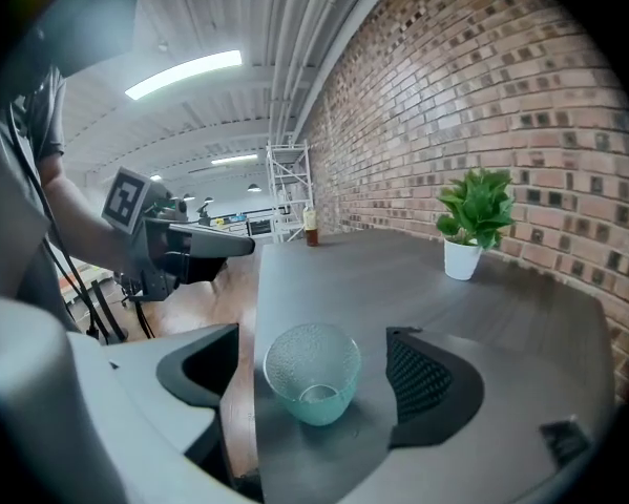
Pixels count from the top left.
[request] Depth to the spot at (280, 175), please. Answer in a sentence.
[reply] The distance from the camera to the spot at (280, 175) is 2.24 m.
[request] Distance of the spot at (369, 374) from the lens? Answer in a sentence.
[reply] The camera sees the spot at (369, 374) at a depth of 0.17 m.
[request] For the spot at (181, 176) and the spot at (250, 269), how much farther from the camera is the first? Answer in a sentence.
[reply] Compared with the spot at (250, 269), the spot at (181, 176) is farther from the lens by 1.04 m.
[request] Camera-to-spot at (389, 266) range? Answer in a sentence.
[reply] The depth of the spot at (389, 266) is 0.48 m.
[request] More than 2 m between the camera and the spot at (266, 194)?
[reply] Yes.
